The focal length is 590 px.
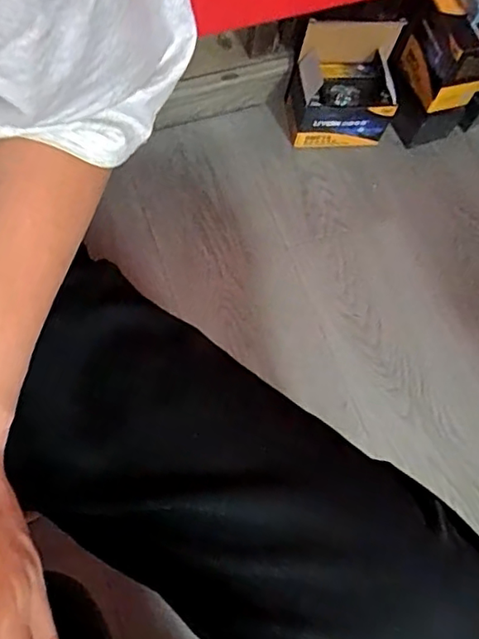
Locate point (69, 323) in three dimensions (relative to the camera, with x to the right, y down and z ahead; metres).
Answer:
(-0.102, 0.001, 0.347)

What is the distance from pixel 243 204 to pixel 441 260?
1.095 feet

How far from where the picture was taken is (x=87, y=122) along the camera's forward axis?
0.289 m

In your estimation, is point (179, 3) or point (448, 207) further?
point (448, 207)

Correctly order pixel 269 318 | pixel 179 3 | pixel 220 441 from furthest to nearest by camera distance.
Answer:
pixel 269 318 → pixel 220 441 → pixel 179 3

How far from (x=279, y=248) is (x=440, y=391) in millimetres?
321

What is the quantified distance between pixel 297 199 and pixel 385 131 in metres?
0.195

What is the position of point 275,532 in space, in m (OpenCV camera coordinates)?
(0.017, 0.105, 0.303)

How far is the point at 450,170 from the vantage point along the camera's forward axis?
100.0cm

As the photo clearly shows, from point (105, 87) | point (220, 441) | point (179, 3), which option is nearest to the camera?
point (105, 87)

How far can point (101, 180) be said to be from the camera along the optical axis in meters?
0.310

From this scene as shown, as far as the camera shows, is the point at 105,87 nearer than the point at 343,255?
Yes

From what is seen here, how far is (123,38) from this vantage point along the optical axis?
233 millimetres

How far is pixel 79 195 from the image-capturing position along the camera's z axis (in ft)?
0.984

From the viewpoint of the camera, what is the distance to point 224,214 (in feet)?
3.117

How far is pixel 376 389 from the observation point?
34.81 inches

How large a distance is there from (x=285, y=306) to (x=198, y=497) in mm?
619

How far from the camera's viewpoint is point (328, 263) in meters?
0.939

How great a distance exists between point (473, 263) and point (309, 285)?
27.9cm

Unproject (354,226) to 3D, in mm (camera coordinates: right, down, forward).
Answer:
(187, -156, 966)

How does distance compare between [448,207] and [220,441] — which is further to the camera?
[448,207]

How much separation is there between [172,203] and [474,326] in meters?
0.512

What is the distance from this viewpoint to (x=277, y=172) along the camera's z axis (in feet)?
3.188
